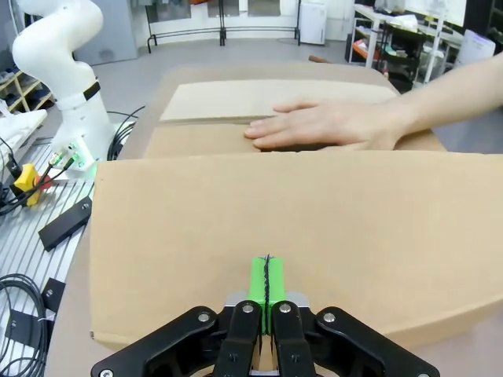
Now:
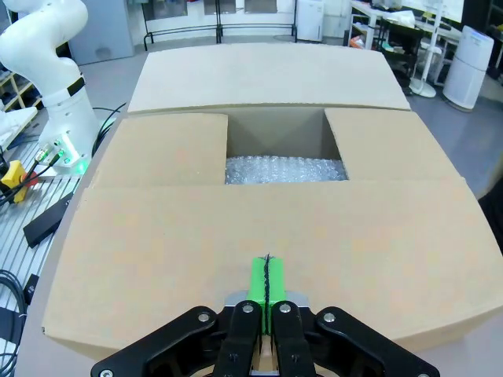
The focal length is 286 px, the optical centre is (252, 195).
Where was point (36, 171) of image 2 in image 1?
[50, 175]
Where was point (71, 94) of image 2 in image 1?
[87, 98]
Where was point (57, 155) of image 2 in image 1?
[72, 159]
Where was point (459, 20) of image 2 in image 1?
[461, 24]
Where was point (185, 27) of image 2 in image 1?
[189, 29]
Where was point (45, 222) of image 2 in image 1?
[63, 226]
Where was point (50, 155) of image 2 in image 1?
[64, 159]
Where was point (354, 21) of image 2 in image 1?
[357, 25]
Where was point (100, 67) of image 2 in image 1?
[104, 69]
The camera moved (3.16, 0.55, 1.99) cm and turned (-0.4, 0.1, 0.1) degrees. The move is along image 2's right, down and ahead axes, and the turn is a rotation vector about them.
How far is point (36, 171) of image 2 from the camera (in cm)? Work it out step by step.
In image 1: (50, 175)
Lens distortion: too large to triangulate
Estimated depth ≈ 56.7 cm
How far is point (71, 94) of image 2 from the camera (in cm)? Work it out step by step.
In image 1: (87, 98)
Lens distortion: too large to triangulate
Estimated depth ≈ 52.4 cm
